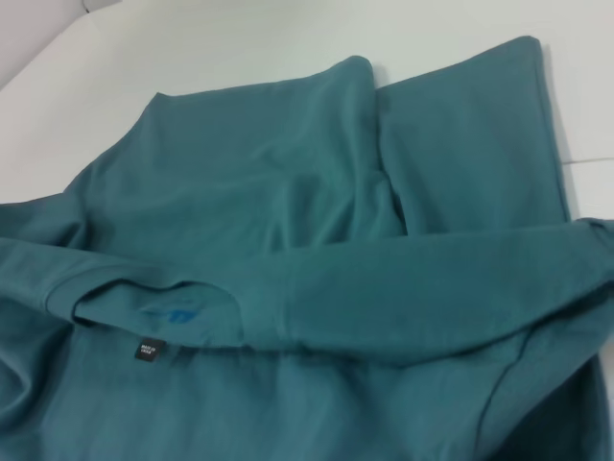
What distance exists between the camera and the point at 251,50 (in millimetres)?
684

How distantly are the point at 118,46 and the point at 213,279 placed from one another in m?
0.631

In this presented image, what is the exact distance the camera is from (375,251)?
13.84 inches

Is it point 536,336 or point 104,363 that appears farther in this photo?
point 104,363

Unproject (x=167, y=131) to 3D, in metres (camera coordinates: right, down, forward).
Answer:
(-0.150, -0.106, 0.605)

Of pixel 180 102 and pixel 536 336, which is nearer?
pixel 536 336

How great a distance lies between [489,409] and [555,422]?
0.088 ft

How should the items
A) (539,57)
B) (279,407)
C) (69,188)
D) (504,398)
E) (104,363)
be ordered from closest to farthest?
(504,398) → (279,407) → (104,363) → (539,57) → (69,188)

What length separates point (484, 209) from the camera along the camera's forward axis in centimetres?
35.1

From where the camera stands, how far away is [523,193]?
0.349 meters

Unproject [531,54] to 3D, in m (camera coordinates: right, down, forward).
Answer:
(0.169, -0.138, 0.453)

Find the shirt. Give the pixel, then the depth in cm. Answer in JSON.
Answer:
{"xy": [289, 241], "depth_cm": 39.0}

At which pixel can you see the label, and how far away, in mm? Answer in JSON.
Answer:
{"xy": [147, 351], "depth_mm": 370}

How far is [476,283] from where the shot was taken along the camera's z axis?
1.008 feet

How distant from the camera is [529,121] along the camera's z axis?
15.63 inches

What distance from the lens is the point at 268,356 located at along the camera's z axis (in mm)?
331

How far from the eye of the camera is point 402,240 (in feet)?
1.149

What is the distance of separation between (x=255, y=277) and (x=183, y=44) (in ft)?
1.686

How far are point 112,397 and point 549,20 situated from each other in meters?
0.434
